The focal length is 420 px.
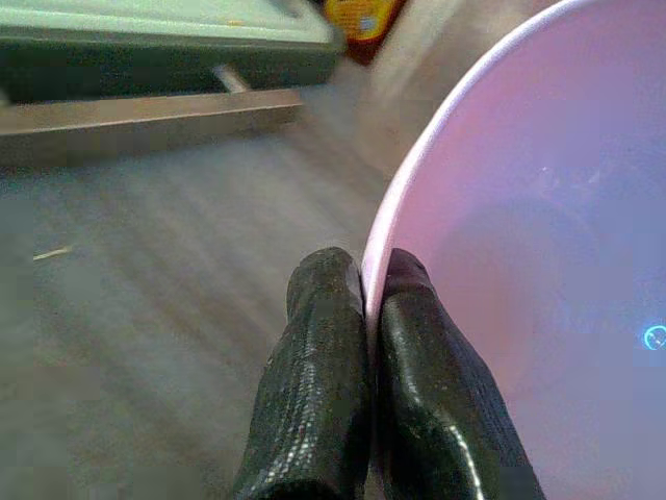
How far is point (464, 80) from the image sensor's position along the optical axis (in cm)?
7.4

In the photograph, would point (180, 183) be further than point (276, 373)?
Yes

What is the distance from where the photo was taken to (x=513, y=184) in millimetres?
121

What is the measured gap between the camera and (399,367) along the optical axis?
2.45 inches

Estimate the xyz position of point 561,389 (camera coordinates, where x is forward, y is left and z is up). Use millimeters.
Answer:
(137, -75, -47)

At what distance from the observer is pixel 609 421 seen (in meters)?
0.138

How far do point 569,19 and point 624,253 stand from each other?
85 millimetres

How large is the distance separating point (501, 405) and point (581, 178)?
94mm

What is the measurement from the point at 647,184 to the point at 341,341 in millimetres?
121

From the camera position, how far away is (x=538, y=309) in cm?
13.3

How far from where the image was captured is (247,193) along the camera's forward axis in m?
0.160

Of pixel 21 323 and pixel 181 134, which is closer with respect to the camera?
pixel 21 323

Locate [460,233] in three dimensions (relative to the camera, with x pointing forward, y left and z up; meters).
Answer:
(0.119, -0.036, 0.003)

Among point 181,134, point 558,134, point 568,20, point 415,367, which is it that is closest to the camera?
point 415,367

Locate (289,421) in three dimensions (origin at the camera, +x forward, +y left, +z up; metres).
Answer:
(0.055, 0.006, -0.023)

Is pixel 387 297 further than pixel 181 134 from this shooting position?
No

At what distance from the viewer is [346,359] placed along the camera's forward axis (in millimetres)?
60

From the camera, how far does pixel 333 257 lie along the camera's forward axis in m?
0.080

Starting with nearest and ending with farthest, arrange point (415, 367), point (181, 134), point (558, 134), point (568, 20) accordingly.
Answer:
point (415, 367)
point (568, 20)
point (558, 134)
point (181, 134)

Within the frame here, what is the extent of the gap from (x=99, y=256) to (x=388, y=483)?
9.9 cm

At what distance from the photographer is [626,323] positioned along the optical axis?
13.8 cm

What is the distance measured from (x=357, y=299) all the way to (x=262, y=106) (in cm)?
13.5

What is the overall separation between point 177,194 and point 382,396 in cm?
10.8
